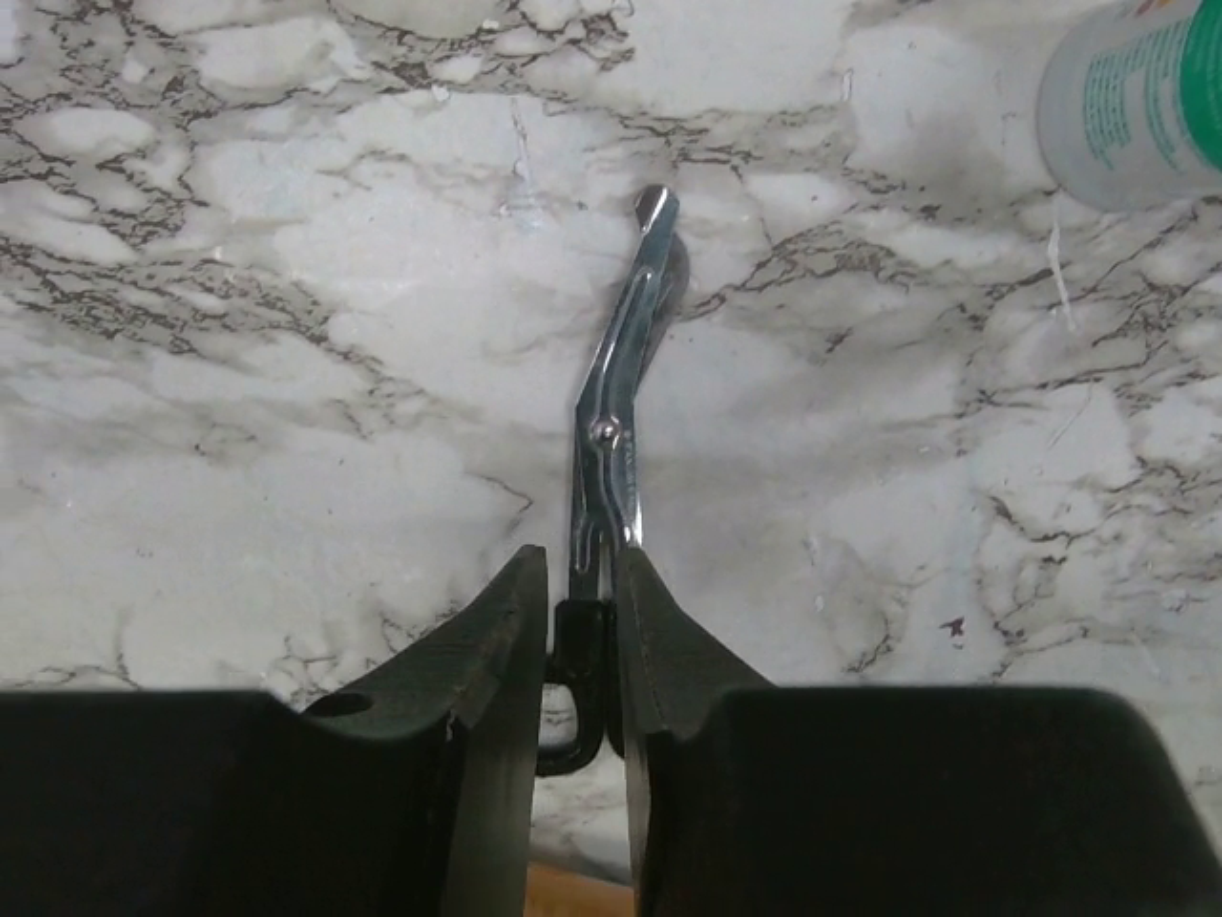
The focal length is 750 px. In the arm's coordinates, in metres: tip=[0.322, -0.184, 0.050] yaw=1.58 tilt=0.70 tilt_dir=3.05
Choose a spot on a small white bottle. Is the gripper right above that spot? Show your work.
Small white bottle: pixel (1131, 90)
Where the gripper would land: (577, 519)
Gap right in the picture ≈ 0.107 m
Gap up in the picture ≈ 0.091 m
Picture right, in the arm's axes = (cos(yaw), sin(yaw)) = (cos(1.58), sin(1.58)) = (-0.009, 1.000)
Picture up, in the arm's axes = (-sin(yaw), cos(yaw)) = (-1.000, -0.009)
Move = gap right × picture right + gap up × picture up = 0.107 × (-0.009, 1.000) + 0.091 × (-1.000, -0.009) = (-0.092, 0.106) m
New position = tip + move = (0.322, -0.184) + (-0.092, 0.106) = (0.230, -0.078) m
Length of the move = √((-0.092)² + 0.106²) = 0.140 m
Lined up (within 0.02 m)? 0.140 ≥ 0.02, so no
